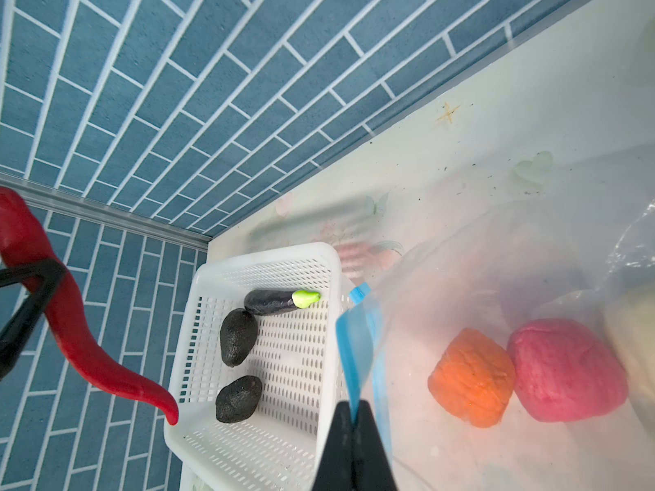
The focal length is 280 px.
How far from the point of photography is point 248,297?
19.32 inches

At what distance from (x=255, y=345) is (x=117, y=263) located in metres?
0.387

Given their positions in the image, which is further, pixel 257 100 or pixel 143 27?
pixel 257 100

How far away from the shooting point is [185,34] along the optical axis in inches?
13.66

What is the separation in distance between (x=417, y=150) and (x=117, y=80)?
41.1 cm

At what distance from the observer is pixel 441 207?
0.331 metres

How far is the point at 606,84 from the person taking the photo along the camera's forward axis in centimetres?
24.8

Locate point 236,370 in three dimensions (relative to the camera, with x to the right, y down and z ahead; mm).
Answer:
(-164, 214, 513)

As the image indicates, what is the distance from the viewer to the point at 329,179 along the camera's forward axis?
0.499 metres

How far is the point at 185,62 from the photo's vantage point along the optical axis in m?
0.377

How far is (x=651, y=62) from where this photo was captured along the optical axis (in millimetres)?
228

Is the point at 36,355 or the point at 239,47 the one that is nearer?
the point at 239,47

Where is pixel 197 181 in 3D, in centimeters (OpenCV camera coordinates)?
(-25.8, -11.9, 58.6)

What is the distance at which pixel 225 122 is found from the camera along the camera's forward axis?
461mm

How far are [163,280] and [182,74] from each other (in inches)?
19.04

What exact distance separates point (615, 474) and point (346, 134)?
0.482 m

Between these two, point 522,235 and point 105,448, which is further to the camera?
point 105,448

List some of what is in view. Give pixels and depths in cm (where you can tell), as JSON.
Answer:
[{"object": "basket", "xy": [256, 263], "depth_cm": 40.6}, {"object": "bag", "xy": [546, 263], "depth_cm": 24.1}, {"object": "zipper", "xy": [347, 347]}]
